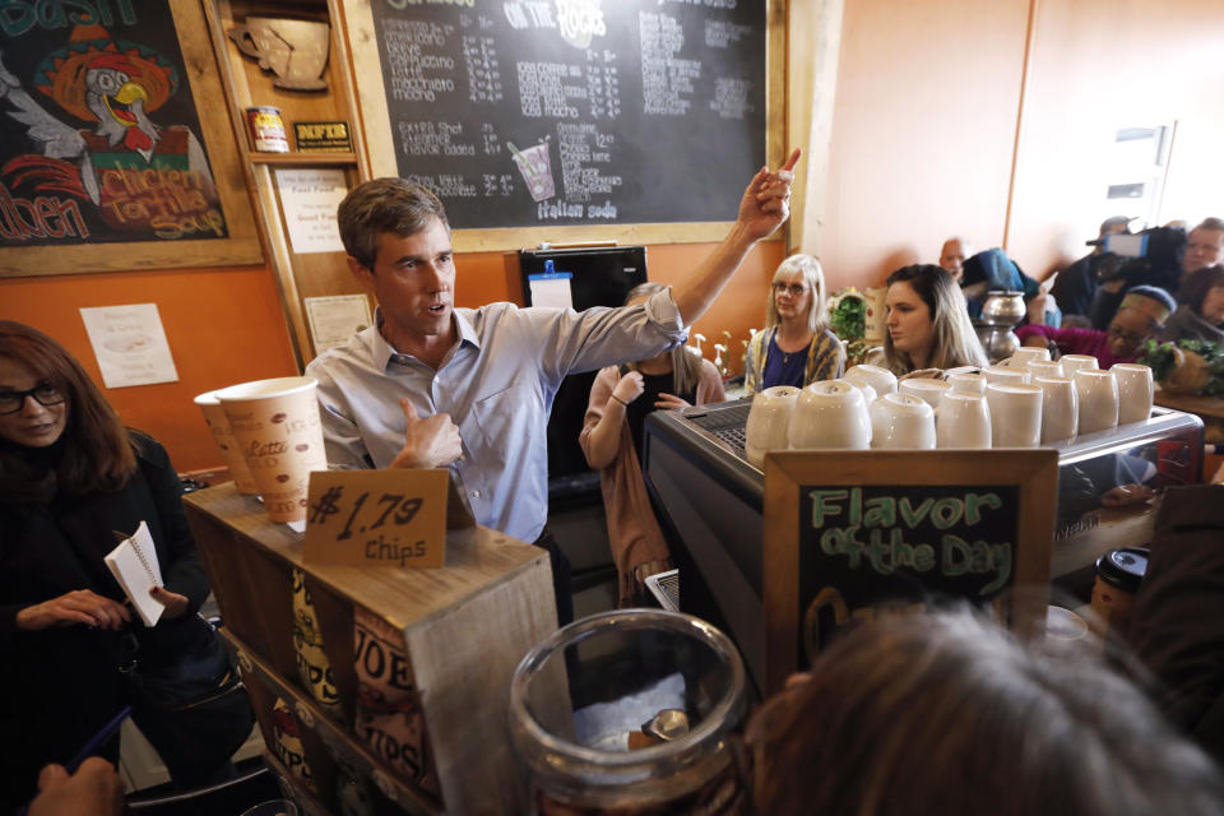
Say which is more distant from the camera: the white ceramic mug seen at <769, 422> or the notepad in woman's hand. the notepad in woman's hand
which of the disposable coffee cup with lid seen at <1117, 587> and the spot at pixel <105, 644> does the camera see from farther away the spot at pixel <105, 644>
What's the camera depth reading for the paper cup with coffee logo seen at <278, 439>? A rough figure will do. approx. 705 mm
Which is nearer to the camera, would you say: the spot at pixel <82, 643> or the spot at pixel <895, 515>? the spot at pixel <895, 515>
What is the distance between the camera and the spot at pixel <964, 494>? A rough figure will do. approx. 615 mm
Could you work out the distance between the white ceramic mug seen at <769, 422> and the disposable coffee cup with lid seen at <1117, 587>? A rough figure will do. approx. 428 mm
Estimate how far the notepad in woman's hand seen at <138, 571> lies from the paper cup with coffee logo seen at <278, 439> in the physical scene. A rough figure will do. approx. 532 mm
